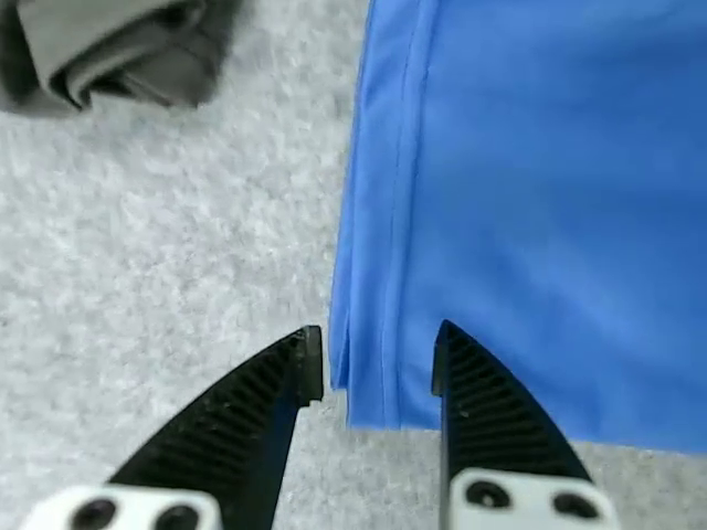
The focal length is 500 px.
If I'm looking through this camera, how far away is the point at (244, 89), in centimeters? It's roughly 14.6 cm from the lens.
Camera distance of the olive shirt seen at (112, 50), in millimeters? Close to 110 mm.
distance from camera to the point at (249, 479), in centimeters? That's 8.1 cm.
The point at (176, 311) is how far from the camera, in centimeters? Looks like 17.6 cm.
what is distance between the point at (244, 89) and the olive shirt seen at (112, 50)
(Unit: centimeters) Straight line: 4.2 cm.
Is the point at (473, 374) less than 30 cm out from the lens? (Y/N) Y
